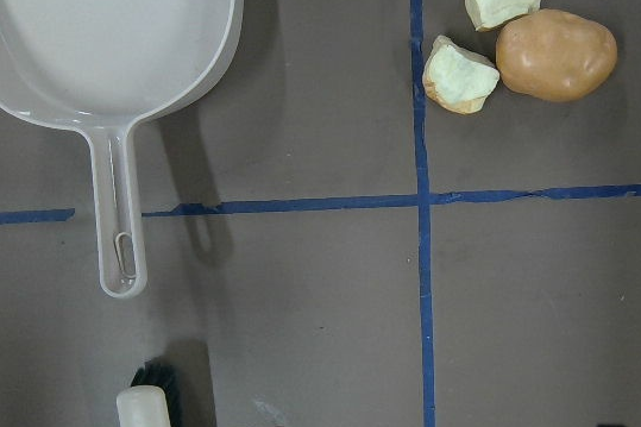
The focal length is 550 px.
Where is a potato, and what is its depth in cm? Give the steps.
Pixel: (554, 56)
Opposite edges: (497, 40), (611, 71)
Apparent size = sqrt((611 - 497)^2 + (71 - 40)^2) = 118 px
Actual size: about 9.2 cm
Distance = focal length * actual size / apparent size = 550 * 9.2 / 118 = 42.9 cm
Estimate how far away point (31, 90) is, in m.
0.454
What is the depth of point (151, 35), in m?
0.461
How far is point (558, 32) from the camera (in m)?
0.423
